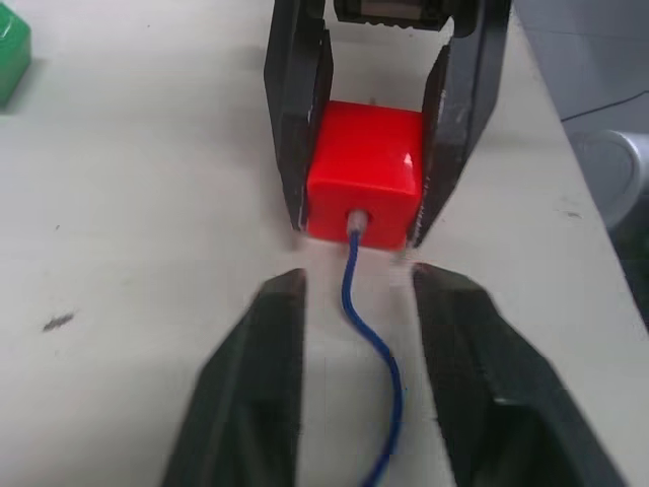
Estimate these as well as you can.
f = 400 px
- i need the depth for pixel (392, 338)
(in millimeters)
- roughly 106mm
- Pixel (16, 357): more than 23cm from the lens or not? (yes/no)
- no
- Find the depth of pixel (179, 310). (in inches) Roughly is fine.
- roughly 4in
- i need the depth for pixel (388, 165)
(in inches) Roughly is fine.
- roughly 4in
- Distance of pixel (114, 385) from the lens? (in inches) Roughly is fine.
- roughly 4in
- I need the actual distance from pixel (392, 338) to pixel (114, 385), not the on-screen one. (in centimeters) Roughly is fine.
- roughly 7cm
